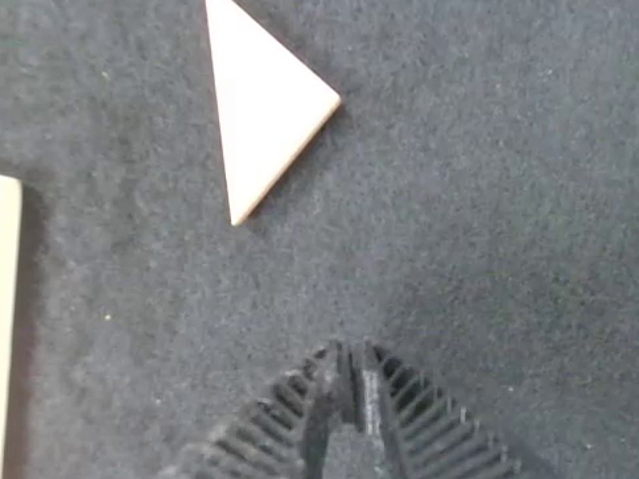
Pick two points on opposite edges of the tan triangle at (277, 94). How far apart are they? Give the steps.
Real size ≈ 2.3 cm
Opposite edges: (217, 102), (330, 88)
Size in pixels = sqrt((330 - 217)^2 + (102 - 88)^2) = 114 px
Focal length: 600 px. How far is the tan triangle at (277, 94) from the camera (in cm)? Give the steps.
Depth = focal length * real size / size in pixels = 600 * 2.3 / 114 = 12.1 cm
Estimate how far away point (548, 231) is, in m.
0.14
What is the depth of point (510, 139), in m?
0.13
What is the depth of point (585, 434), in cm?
14.2
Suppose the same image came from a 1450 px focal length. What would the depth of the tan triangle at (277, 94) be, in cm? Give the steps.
Depth = focal length * real size / size in pixels = 1450 * 2.3 / 114 = 29.3 cm
